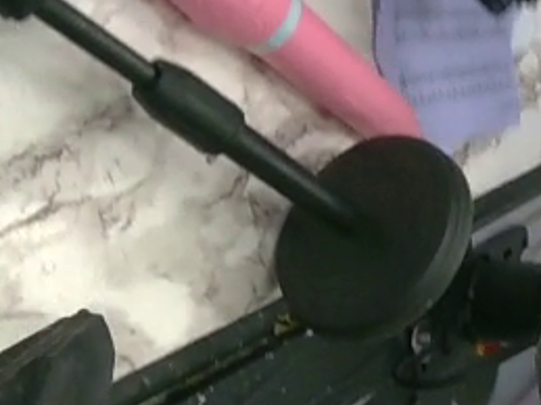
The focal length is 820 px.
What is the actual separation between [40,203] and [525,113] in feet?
1.578

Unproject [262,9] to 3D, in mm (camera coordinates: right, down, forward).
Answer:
(-3, -84, 360)

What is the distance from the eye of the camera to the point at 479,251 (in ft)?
2.023

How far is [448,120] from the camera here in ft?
1.909

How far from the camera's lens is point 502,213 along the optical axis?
66.1 centimetres

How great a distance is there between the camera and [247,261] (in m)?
0.420

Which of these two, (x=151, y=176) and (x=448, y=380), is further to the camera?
(x=448, y=380)

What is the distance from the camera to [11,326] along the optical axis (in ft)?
1.046

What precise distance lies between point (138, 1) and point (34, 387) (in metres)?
0.270

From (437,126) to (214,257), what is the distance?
23.4 cm

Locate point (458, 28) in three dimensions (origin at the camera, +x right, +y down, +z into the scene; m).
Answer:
(0.136, -0.126, 0.586)

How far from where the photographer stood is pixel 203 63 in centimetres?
39.1

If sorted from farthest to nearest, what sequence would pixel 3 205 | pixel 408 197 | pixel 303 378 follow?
pixel 303 378 → pixel 408 197 → pixel 3 205

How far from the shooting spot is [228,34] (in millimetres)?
372

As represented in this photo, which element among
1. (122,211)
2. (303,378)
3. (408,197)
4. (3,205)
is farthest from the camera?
(303,378)

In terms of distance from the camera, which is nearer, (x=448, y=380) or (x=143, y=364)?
(x=143, y=364)

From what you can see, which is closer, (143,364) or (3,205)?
(3,205)

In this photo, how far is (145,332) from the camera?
369mm

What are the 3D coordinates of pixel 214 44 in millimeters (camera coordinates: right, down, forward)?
(-26, -74, 396)

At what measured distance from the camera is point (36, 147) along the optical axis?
324mm

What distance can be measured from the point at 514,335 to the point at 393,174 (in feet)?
0.767

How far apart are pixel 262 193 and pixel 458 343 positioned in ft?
0.774

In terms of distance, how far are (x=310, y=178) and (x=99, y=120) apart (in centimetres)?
9.3
